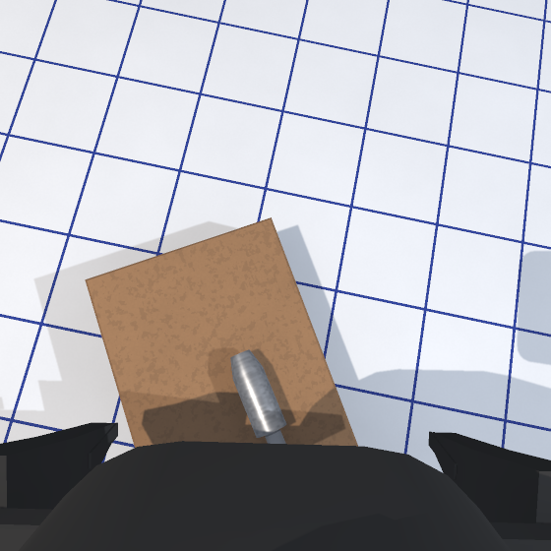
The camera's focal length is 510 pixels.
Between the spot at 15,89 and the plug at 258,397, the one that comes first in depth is the plug at 258,397.
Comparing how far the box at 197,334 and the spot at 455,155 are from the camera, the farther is the spot at 455,155.
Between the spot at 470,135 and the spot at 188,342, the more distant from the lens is the spot at 470,135.
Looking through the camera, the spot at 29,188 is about 0.212 metres away.
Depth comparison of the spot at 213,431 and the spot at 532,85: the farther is the spot at 532,85.
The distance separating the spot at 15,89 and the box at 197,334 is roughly 0.141 metres.
